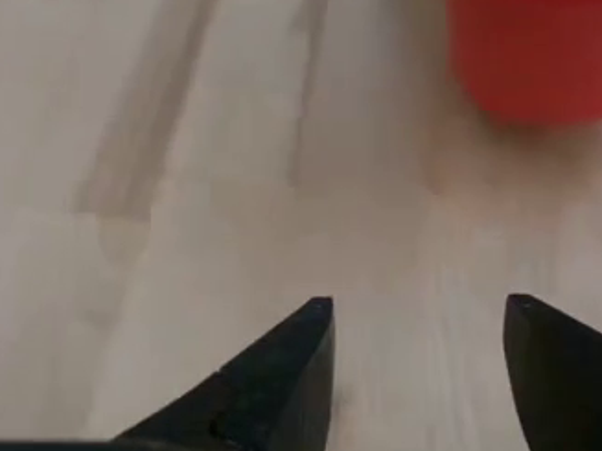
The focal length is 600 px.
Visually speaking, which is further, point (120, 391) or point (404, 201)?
point (404, 201)

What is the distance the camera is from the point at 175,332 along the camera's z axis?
0.195m

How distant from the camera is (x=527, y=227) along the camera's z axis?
0.678ft

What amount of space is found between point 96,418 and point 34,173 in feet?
0.302

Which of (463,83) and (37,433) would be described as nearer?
(37,433)

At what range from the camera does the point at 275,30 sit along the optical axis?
0.252 m

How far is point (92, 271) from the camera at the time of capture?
20.5 centimetres

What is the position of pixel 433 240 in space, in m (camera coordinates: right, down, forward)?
(0.047, 0.005, 0.206)

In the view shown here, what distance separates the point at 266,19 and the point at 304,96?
44mm

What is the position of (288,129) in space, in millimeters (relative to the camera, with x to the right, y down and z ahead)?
(-4, -36, 229)

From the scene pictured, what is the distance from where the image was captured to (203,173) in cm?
22.1

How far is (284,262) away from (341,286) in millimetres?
21

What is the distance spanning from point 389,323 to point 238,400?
130 millimetres

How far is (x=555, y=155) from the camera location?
0.723ft

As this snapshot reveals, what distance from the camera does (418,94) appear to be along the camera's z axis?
0.235 meters

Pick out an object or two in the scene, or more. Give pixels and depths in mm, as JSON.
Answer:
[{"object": "red cup", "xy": [562, 39], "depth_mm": 178}]

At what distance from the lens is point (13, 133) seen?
9.13 inches
